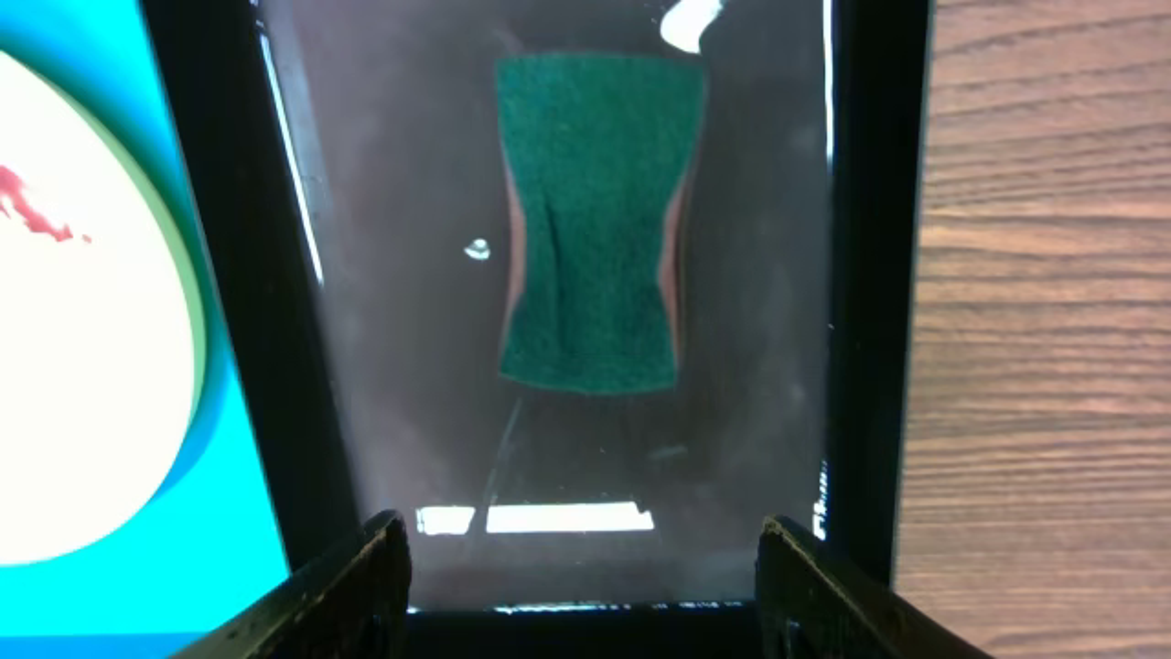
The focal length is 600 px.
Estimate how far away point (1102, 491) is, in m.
0.212
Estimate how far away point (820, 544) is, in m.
0.081
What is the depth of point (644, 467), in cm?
21.5
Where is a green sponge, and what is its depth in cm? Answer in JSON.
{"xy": [599, 110], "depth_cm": 15.6}
